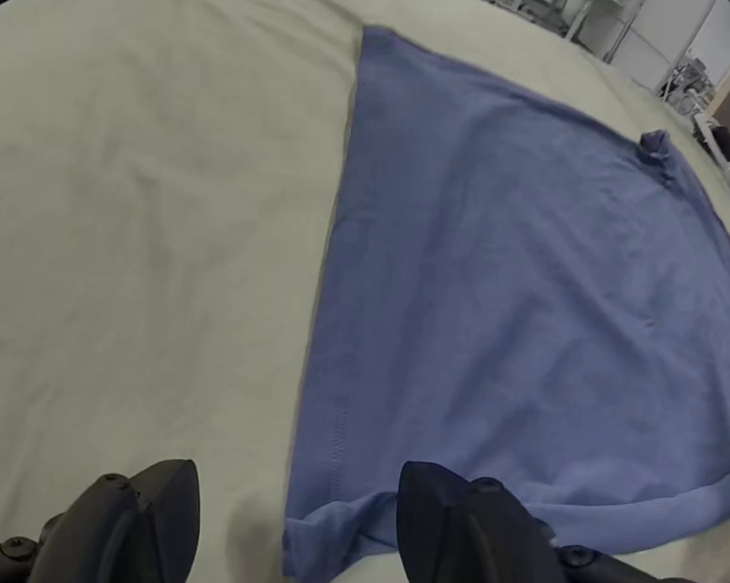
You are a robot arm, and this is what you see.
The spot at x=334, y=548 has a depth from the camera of 0.122 m.
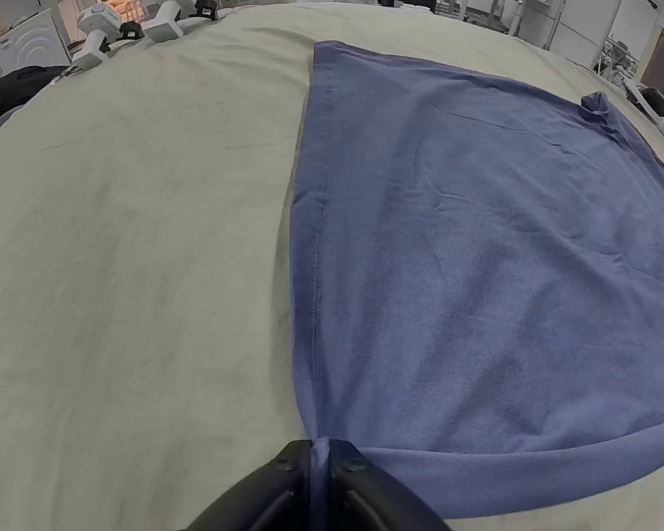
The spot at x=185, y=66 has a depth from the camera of 0.350 m.
